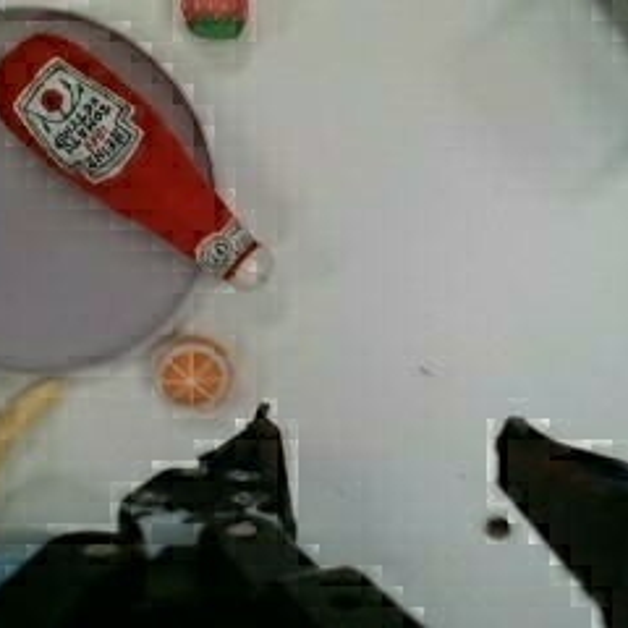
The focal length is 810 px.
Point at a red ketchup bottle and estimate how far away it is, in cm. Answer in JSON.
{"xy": [71, 111], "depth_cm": 48.6}
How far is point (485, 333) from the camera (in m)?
0.560
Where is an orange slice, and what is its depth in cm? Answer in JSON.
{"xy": [194, 365], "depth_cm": 54.6}
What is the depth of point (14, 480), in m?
0.556
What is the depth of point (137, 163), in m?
0.491
